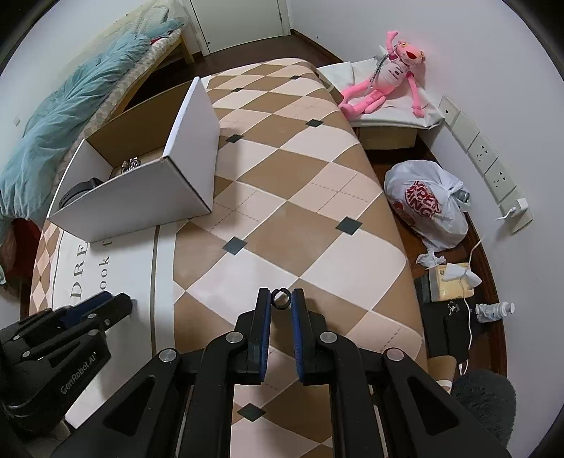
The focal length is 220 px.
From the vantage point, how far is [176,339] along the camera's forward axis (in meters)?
0.136

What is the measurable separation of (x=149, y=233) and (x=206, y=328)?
10.6cm

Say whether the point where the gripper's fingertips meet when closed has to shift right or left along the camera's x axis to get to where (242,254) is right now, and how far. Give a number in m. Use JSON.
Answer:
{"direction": "left", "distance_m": 0.028}

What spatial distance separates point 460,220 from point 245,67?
2.072ft

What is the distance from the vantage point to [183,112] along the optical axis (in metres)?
0.126

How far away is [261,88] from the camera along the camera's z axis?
246 mm

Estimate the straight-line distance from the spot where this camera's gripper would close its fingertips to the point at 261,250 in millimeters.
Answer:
41

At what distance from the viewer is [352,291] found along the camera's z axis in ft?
0.436

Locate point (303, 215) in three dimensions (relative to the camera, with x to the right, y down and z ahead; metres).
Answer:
(0.017, -0.018, 0.159)

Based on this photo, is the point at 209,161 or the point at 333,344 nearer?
the point at 333,344

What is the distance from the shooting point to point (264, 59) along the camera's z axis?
1230mm

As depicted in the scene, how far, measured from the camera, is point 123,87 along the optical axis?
0.552m

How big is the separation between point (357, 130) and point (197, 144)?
57.9cm

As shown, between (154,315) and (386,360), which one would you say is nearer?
(386,360)

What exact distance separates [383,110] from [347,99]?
122 mm

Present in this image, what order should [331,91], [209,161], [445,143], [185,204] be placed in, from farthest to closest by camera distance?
[445,143]
[331,91]
[209,161]
[185,204]

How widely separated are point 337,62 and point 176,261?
150.9cm

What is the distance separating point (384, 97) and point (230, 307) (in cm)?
79.7

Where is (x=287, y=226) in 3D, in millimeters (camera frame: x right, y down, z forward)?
(5, -10, 158)

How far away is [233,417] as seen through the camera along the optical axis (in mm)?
109

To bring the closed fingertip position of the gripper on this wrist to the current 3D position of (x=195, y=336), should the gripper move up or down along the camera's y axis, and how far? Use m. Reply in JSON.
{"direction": "down", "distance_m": 0.032}

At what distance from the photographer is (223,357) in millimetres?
64

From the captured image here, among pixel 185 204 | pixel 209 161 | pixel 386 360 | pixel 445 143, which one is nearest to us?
pixel 386 360

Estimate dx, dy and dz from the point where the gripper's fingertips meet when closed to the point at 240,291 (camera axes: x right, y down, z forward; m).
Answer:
(-0.028, -0.001, 0.015)

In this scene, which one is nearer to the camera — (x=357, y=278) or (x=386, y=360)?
(x=386, y=360)

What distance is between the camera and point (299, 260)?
147 mm

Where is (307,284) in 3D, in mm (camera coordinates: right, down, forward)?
(18, 29, 140)
